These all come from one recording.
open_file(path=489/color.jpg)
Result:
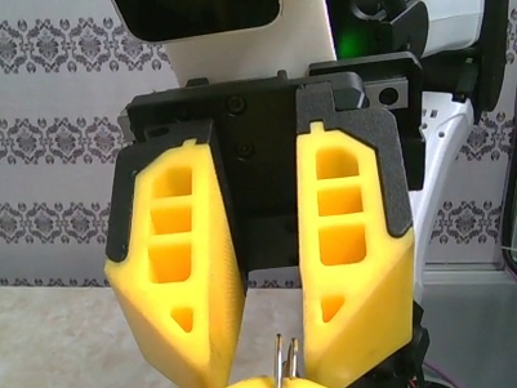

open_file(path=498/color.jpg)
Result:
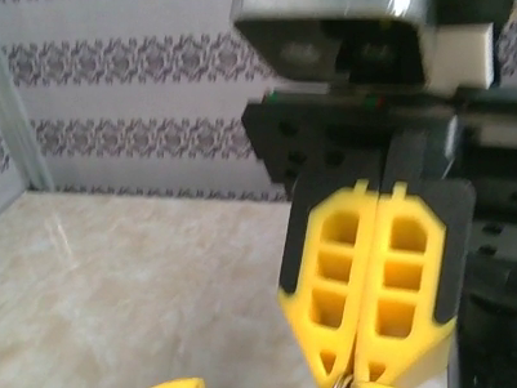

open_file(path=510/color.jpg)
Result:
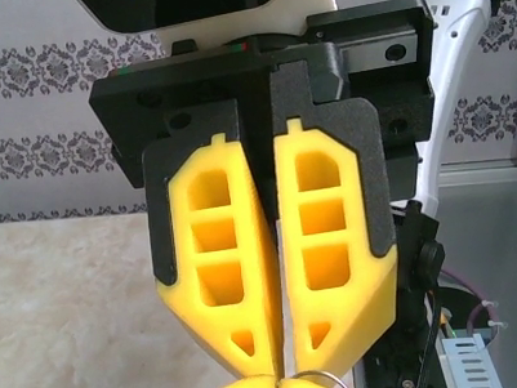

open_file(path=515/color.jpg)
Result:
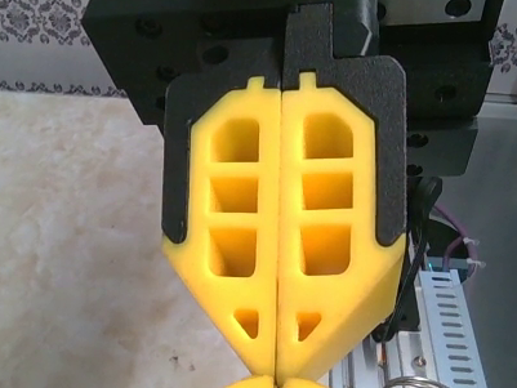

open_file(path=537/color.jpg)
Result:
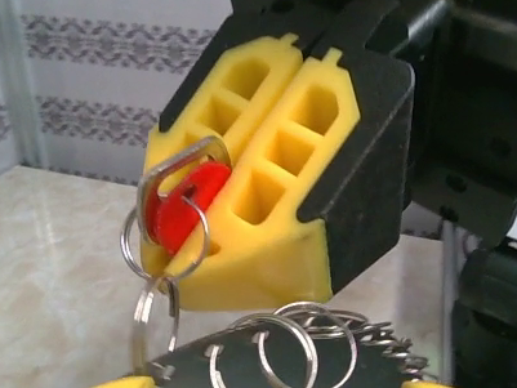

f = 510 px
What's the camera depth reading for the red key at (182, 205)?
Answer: about 0.107 m
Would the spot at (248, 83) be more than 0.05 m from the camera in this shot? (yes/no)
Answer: yes
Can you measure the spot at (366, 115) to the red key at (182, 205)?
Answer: about 0.043 m
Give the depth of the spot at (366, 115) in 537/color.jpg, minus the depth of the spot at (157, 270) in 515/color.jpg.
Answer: -0.383 m
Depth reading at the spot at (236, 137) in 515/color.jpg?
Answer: about 0.115 m
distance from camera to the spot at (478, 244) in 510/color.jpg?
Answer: about 0.602 m
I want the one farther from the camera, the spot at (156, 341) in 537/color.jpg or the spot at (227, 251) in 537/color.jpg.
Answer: the spot at (156, 341) in 537/color.jpg
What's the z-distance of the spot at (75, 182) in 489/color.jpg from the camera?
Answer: about 0.780 m
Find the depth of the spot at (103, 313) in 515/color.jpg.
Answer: about 0.451 m
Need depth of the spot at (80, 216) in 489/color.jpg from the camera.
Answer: about 0.800 m
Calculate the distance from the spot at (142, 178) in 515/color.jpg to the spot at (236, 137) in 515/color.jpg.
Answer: about 0.490 m
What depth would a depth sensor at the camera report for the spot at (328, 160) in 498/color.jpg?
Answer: about 0.165 m
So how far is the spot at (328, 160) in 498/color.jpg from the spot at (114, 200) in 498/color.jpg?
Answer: about 0.736 m
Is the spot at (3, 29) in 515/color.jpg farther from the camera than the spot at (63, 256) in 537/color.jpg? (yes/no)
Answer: yes
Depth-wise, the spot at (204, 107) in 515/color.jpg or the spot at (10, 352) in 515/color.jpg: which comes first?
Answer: the spot at (204, 107) in 515/color.jpg
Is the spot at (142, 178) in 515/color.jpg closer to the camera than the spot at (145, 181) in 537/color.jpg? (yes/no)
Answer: no
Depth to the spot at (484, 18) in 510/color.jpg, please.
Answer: about 0.423 m
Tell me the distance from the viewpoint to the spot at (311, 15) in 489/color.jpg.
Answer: about 0.150 m
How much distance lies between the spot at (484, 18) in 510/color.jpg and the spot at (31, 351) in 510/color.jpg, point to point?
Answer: about 0.553 m
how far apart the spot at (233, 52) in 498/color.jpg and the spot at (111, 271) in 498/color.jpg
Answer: about 0.356 m
